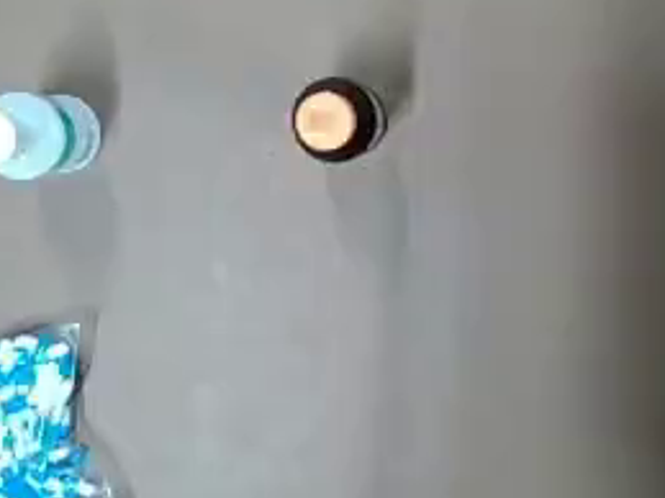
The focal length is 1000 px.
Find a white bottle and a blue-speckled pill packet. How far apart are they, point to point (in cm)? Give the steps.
White bottle: at (24, 134), depth ≈ 50.9 cm
Blue-speckled pill packet: at (34, 489), depth ≈ 61.3 cm
Difference in the image plane ≈ 21.1 cm
Depth difference = 61.3 - 50.9 = 10.4 cm
Straight-line distance = √(difference in the image plane² + depth difference²) = √(21.1² + 10.4²) = 23.5 cm
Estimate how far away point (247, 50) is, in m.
0.58
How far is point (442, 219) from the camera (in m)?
0.60
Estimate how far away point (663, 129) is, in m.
0.59
